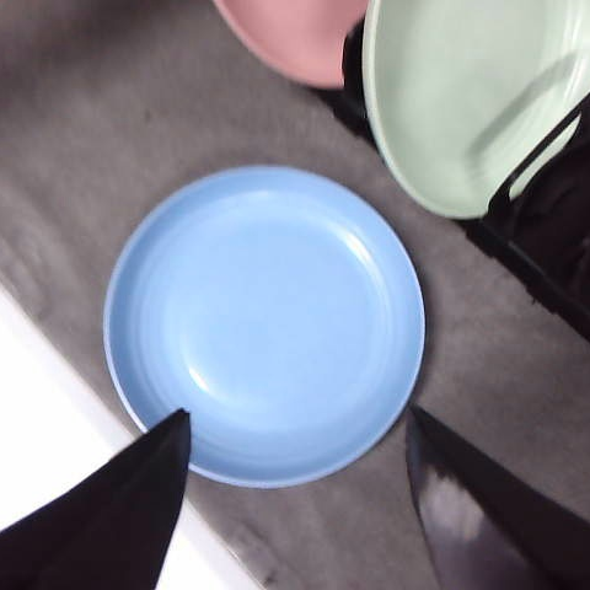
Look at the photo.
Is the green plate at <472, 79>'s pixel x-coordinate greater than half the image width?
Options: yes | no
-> yes
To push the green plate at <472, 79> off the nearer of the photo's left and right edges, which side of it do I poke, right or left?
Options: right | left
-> left
